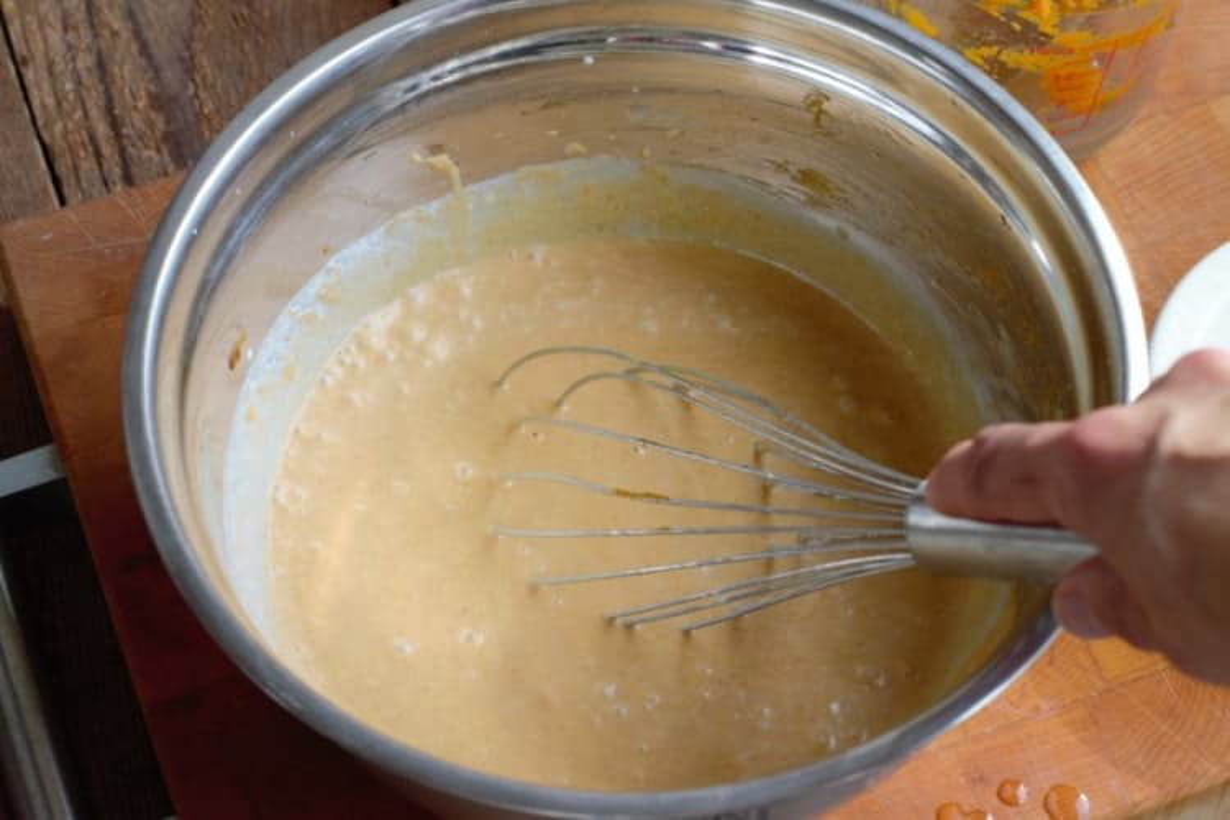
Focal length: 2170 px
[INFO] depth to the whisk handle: 22 inches
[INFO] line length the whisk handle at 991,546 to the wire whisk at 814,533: 6 inches
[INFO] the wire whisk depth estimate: 28 inches
